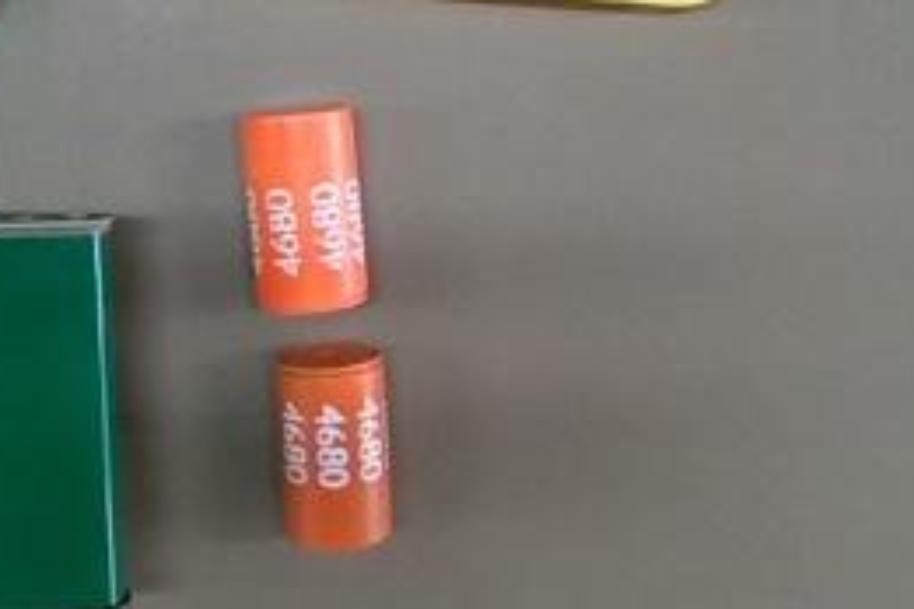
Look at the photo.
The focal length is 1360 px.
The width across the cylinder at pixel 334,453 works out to 47 millimeters.
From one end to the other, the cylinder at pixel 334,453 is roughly 85 millimeters.
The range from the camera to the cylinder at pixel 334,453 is 554 millimeters.
